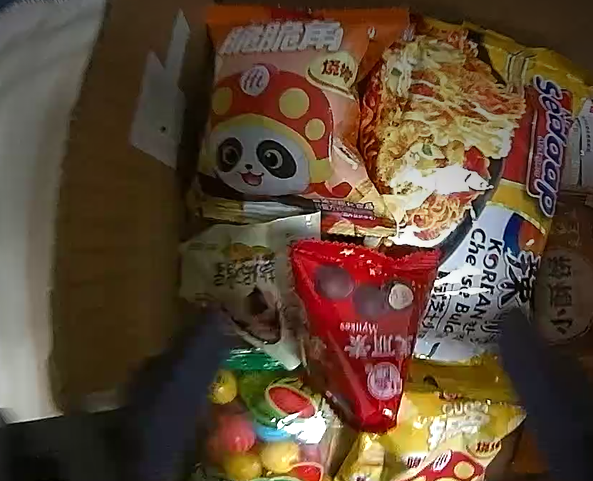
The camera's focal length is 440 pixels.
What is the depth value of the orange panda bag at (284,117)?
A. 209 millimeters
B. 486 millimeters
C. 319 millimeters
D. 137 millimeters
D.
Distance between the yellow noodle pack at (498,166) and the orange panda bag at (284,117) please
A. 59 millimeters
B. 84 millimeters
B.
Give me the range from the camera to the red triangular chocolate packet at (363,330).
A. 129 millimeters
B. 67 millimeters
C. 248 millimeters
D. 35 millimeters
A.
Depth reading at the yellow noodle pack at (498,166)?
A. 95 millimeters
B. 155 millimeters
B.
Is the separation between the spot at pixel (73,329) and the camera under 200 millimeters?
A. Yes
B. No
A.
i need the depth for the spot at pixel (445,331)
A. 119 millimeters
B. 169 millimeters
B.
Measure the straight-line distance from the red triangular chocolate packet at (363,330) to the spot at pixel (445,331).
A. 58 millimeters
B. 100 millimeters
A.
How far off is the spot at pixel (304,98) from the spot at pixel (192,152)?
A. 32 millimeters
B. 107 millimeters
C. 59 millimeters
C.
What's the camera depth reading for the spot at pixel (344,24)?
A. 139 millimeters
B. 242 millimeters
A.
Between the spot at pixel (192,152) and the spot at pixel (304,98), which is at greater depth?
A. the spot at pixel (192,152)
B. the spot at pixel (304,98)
A.
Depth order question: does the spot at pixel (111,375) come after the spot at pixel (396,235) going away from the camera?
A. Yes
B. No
B.
